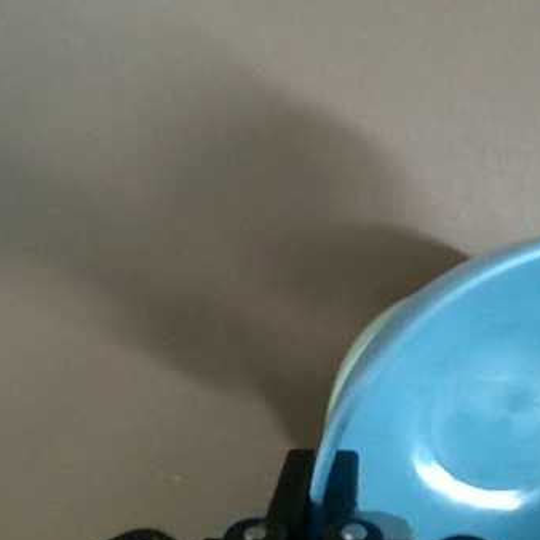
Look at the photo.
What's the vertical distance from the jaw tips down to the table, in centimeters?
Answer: About 14.5 cm.
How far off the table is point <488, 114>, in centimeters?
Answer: About 0.0 cm.
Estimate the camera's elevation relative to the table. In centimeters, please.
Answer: About 28.6 cm.
